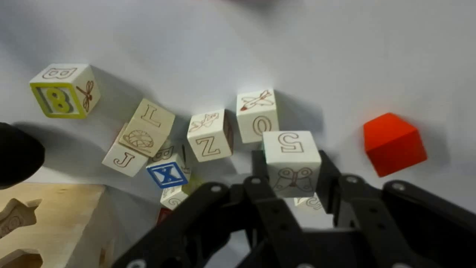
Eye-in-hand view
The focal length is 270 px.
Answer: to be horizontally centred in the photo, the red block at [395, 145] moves left.
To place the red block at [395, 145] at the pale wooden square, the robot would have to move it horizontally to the left in the image.
